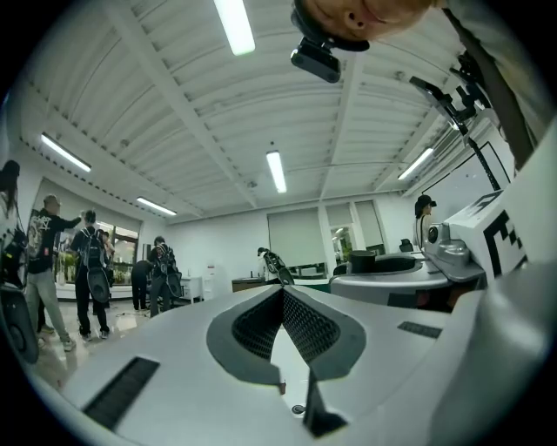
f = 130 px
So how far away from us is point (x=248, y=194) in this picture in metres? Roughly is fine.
~3.2 m
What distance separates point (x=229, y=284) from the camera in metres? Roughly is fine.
~3.5 m
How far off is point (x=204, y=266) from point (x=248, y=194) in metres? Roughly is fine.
~2.7 m
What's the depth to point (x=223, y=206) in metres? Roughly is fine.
~4.0 m
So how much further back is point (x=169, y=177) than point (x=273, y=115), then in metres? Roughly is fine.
~0.7 m
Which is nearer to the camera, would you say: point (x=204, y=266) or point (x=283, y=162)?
point (x=283, y=162)
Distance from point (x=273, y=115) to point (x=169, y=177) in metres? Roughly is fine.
~2.4 m
